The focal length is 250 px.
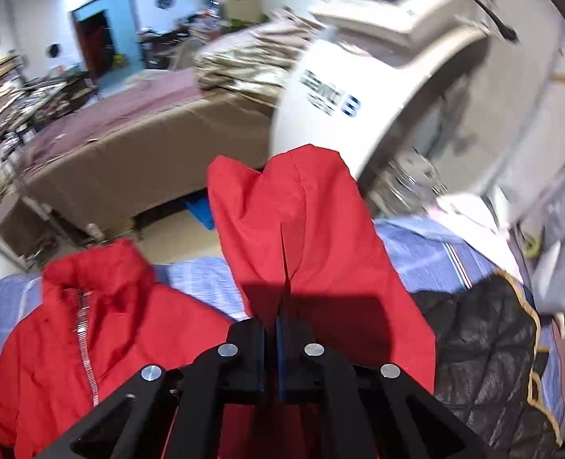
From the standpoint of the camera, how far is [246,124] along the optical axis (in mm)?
940

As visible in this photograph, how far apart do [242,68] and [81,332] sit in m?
0.99

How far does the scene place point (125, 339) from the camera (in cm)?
24.9

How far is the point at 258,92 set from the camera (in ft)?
2.78

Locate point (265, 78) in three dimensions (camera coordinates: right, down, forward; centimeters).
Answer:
(-5.7, -59.2, 84.0)

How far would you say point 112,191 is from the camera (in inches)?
34.55

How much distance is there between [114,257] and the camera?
30.2cm

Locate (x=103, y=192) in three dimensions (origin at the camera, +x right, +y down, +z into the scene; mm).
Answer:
(-772, -171, 857)

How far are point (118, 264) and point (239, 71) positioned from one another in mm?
857

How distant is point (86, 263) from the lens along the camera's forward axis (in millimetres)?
284

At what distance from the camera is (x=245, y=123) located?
936mm

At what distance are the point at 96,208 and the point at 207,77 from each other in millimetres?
750

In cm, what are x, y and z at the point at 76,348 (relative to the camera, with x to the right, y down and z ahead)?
(-28.9, 16.5, 22.5)

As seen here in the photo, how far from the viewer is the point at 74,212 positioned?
843 millimetres

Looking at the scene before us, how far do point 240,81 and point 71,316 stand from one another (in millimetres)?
939

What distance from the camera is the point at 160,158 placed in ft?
2.90
